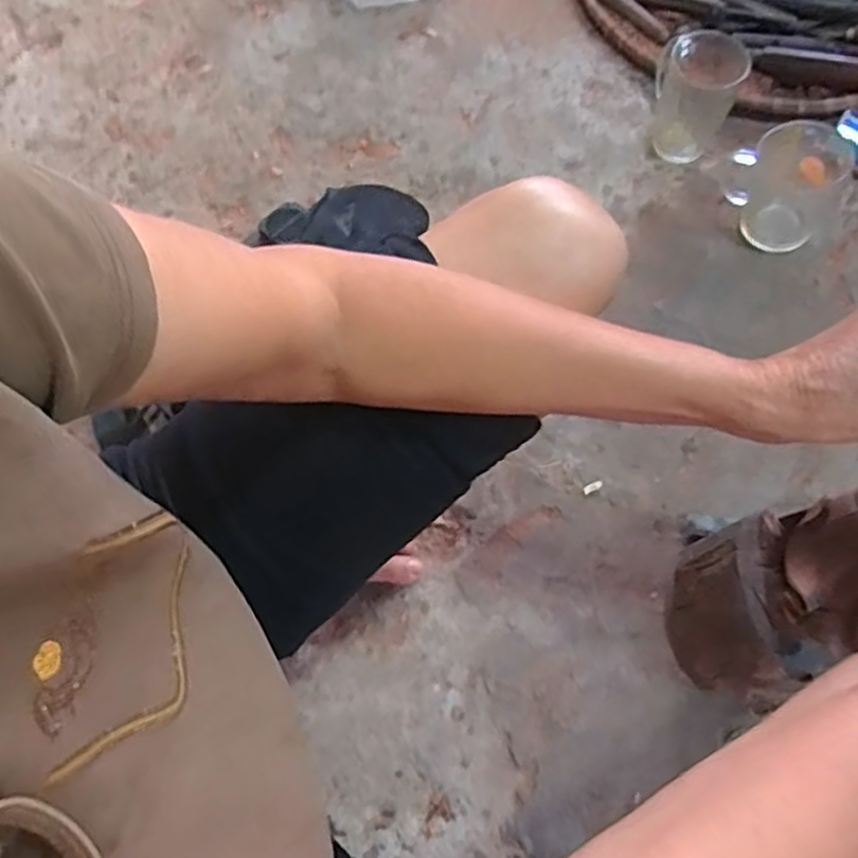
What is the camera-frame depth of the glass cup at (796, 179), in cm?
73.1
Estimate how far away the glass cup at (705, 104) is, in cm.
77.1
